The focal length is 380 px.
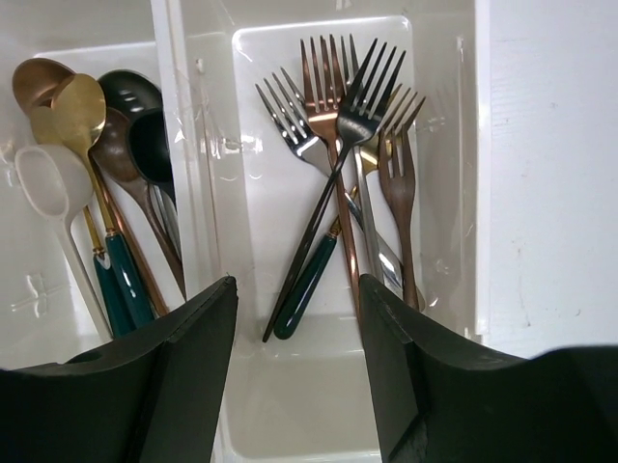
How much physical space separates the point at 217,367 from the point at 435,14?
0.681 ft

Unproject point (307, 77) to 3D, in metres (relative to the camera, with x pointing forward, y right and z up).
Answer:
(0.245, -0.002, 0.101)

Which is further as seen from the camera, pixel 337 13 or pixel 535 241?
pixel 535 241

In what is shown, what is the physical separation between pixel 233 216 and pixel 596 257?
0.262 m

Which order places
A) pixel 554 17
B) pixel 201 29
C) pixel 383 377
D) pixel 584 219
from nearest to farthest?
1. pixel 383 377
2. pixel 201 29
3. pixel 554 17
4. pixel 584 219

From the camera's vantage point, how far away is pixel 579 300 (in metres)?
0.281

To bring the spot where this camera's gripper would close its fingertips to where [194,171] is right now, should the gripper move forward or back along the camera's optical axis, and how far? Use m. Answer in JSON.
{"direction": "forward", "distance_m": 0.027}

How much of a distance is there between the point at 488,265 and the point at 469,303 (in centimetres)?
2.3

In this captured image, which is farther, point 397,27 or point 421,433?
point 397,27

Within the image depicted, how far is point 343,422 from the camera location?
0.228 m

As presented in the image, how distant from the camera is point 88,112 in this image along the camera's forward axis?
0.230 m

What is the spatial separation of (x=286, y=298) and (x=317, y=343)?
4.4 centimetres

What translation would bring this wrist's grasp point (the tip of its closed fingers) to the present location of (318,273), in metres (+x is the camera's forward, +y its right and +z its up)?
(0.118, 0.010, -0.008)

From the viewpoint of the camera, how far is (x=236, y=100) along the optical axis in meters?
0.255

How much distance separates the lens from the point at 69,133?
0.234m

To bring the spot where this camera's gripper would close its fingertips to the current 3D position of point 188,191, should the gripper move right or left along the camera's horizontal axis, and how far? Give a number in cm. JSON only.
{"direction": "left", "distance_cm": 5.1}

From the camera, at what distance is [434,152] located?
0.229 metres

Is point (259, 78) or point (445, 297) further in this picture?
point (259, 78)

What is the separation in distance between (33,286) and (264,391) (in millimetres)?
167

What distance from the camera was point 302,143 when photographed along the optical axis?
0.848 ft

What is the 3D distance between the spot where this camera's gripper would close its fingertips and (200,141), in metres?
0.085

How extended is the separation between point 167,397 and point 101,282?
8.61 inches

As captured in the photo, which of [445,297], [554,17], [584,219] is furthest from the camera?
[584,219]

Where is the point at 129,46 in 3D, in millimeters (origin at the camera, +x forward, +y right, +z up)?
(250, -120, 124)

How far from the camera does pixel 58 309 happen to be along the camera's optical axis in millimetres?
268

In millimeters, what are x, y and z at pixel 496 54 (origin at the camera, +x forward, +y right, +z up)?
(256, 126, 122)

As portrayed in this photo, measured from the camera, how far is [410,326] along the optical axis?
0.298ft
